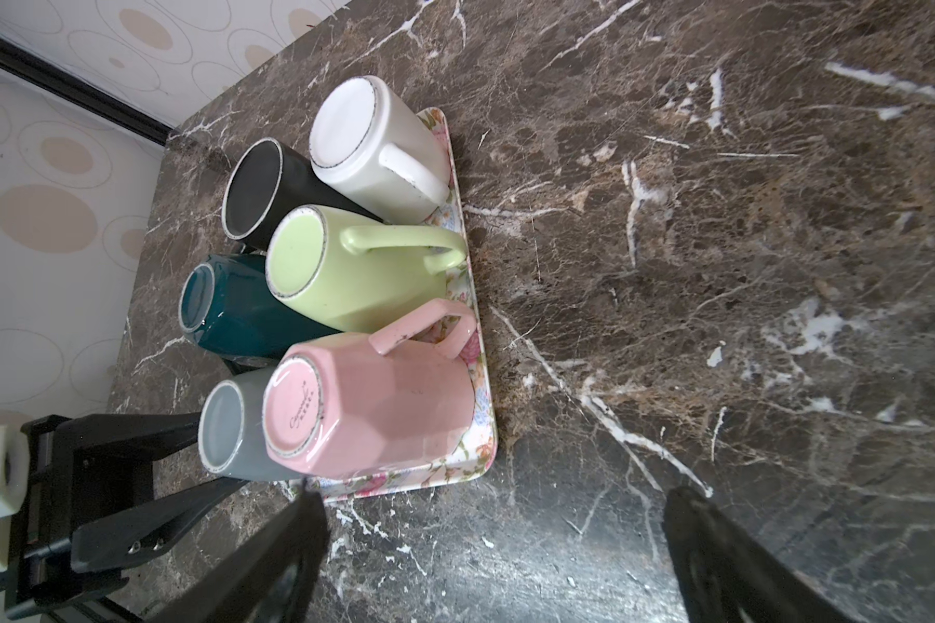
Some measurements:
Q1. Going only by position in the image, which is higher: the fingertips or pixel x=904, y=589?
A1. the fingertips

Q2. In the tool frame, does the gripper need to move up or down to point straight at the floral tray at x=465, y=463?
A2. down

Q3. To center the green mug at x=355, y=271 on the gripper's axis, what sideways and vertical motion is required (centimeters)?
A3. left 8.8, then up 1.2

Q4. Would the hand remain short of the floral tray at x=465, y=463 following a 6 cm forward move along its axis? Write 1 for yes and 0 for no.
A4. 1

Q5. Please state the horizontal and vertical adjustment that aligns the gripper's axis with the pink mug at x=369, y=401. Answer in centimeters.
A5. left 6.3, then down 2.4

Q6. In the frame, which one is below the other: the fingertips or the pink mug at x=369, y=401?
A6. the fingertips

